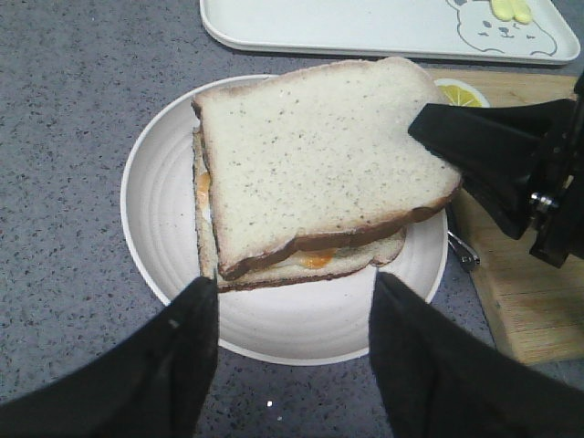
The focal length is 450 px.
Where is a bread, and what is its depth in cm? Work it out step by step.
Location: (315, 164)
Edge pixels: (211, 186), (417, 143)
Size in pixels = sqrt((417 - 211)^2 + (186 - 143)^2) = 210 px
Physical size ≈ 11.2 cm
Distance = focal length * physical size / size in pixels = 450 * 11.2 / 210 = 24.0 cm
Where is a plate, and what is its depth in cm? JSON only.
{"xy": [308, 323], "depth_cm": 25.4}
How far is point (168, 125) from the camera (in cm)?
28.5
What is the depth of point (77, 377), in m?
0.071
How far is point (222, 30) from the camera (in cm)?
36.7
